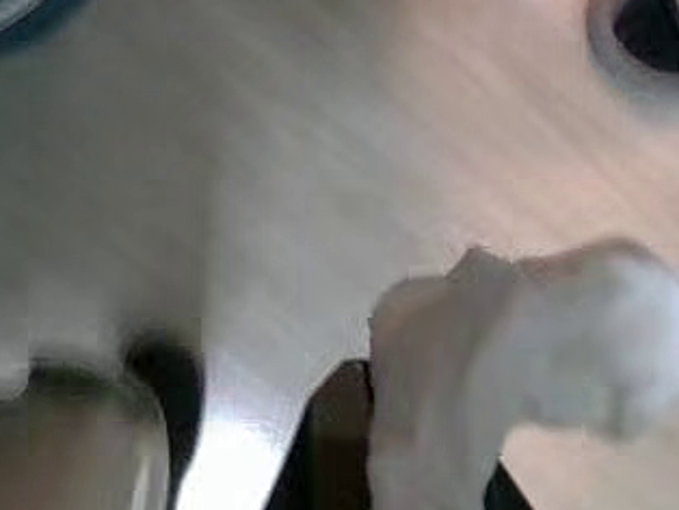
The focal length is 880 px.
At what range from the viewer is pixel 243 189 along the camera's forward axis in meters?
0.602

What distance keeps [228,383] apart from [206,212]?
12.0 cm

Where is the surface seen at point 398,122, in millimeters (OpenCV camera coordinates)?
(40, -91, 608)

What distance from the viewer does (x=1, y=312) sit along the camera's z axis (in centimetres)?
59.6

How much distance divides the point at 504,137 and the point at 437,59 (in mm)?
71

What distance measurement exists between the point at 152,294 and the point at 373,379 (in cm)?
53.7

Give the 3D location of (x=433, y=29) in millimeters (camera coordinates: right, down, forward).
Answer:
(63, -153, 602)

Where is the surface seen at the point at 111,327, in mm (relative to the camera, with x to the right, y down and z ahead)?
(-158, 50, 601)

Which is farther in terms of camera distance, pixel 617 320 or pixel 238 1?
pixel 238 1

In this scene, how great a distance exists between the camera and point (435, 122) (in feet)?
2.003

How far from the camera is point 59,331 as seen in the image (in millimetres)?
599

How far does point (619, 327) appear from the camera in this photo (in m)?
0.072

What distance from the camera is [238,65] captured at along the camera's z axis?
595 mm

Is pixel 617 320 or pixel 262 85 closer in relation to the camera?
pixel 617 320

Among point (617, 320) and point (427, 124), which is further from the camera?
point (427, 124)

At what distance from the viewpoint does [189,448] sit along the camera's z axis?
61.3 cm

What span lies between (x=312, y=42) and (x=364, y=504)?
54.9 centimetres

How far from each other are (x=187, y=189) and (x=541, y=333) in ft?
1.785

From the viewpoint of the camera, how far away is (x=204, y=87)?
0.595 metres

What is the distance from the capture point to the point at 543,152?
0.619m

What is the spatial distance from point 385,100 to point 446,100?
4.2 centimetres
